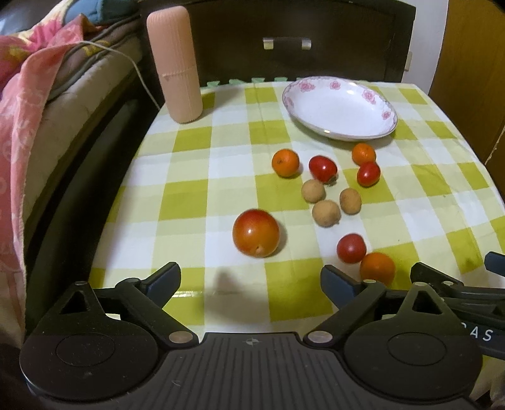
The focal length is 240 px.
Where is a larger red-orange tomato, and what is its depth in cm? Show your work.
Pixel: (256, 237)
Edge pixels: (232, 233), (279, 233)
Apparent span = 279 − 232 = 47 px
Actual span ≈ 4.1 cm
Depth = focal length × actual span ÷ apparent span = 240 × 4.1 ÷ 47 = 20.9 cm
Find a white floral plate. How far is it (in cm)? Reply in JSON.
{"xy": [339, 108], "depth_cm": 35.0}
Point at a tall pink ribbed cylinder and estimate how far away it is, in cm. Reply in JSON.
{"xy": [169, 29], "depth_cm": 22.0}
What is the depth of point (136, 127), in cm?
35.4
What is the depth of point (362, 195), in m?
0.26
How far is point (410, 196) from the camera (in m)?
0.25
